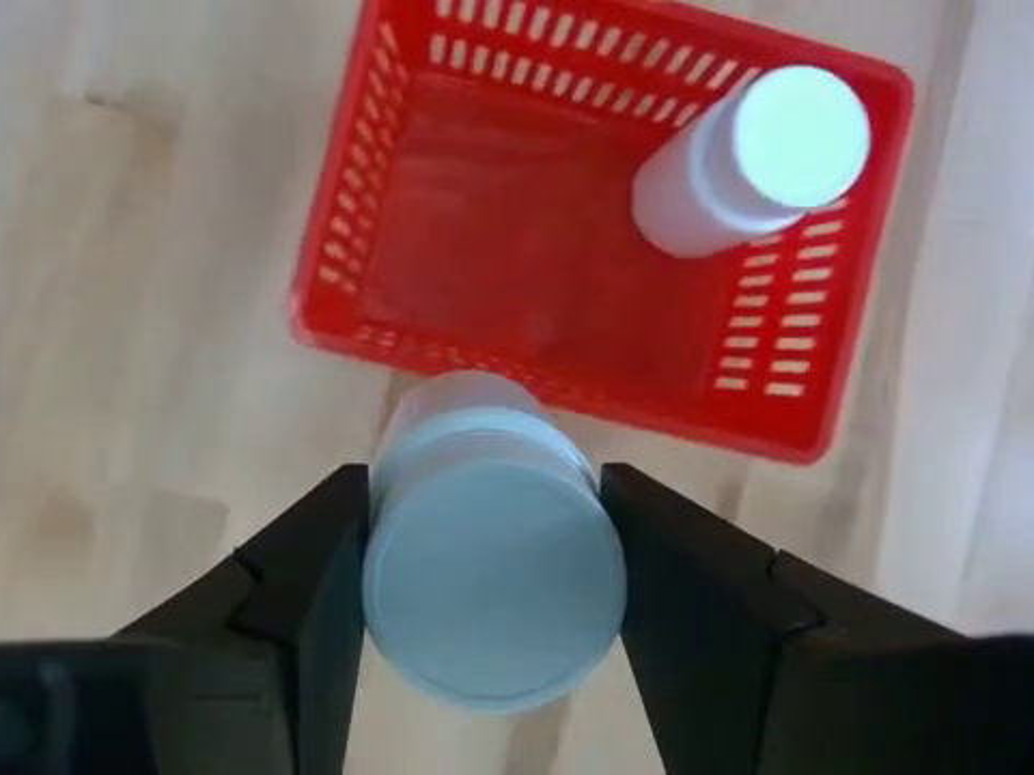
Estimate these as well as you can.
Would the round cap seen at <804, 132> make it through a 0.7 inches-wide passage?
nope
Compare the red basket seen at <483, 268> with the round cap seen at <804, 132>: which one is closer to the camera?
the round cap
